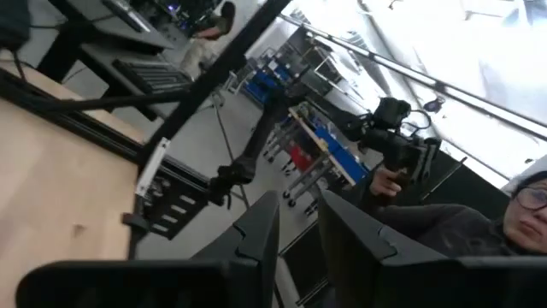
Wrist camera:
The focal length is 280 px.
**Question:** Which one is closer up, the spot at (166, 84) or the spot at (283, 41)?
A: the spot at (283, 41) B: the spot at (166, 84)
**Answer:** B

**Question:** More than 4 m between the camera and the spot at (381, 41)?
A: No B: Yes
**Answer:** B

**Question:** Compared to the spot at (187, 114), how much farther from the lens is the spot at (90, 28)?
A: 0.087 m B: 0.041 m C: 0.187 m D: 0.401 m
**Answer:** C

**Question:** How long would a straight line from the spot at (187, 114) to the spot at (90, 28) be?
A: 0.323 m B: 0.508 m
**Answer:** B

